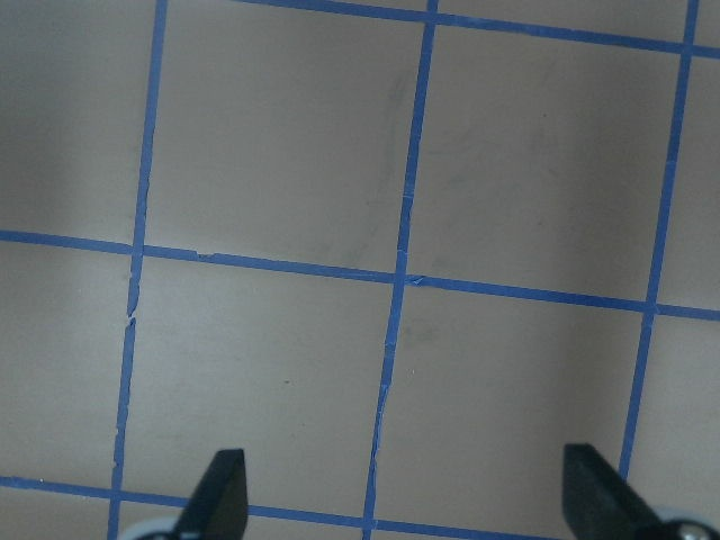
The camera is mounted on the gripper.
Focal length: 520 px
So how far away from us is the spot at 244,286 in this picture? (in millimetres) 484 mm
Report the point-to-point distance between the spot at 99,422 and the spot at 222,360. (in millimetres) 131 mm
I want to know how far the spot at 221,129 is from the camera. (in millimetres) 473 mm
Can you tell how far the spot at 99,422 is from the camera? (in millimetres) 492 mm
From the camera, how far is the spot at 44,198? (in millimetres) 477 mm
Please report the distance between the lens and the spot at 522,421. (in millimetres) 493 mm
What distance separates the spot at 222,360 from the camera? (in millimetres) 488 mm
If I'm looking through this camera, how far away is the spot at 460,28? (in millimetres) 466 mm
